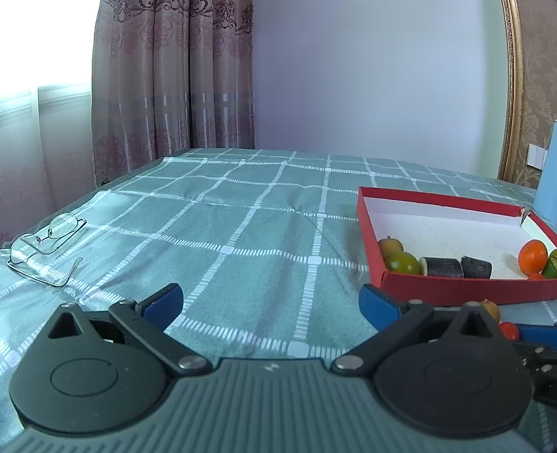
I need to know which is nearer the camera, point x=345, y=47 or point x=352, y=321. Point x=352, y=321 is closer.
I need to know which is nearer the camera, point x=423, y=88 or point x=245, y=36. Point x=423, y=88 is closer.
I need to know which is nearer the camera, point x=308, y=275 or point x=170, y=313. Point x=170, y=313 is closer.
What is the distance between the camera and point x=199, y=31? Close to 30.9 inches.
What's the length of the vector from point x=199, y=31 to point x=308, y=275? Somewhere around 39.9 inches.
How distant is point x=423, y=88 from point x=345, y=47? It's about 14.9 inches.
